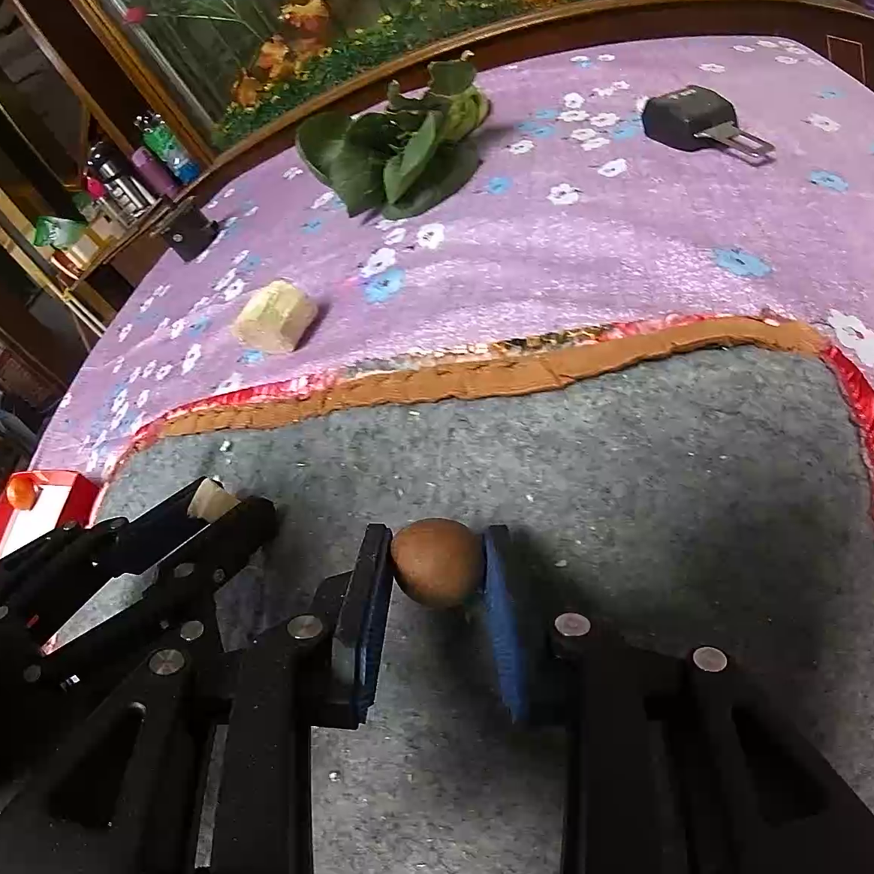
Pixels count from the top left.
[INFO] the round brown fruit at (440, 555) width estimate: 0.8in.
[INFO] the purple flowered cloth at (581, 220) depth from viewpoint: 7.9in.
